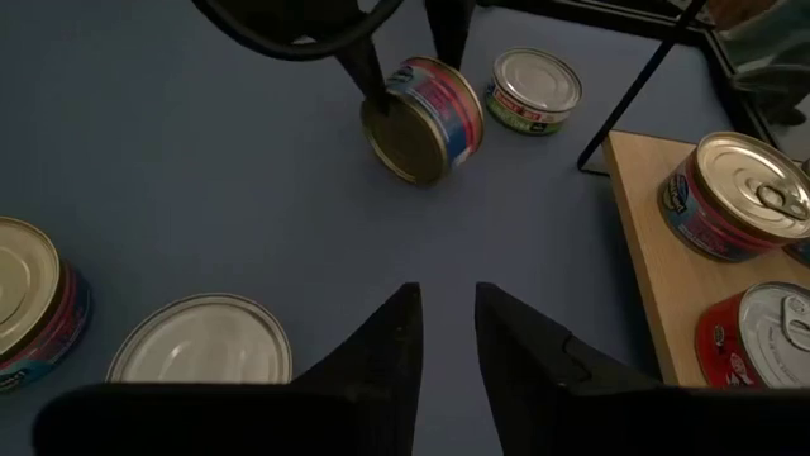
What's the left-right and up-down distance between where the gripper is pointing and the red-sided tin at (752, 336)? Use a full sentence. To center the red-sided tin at (752, 336) on the tool axis, the gripper moves 173 mm to the right and 73 mm down.
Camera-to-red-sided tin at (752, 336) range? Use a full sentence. The red-sided tin at (752, 336) appears at a camera distance of 218 mm.
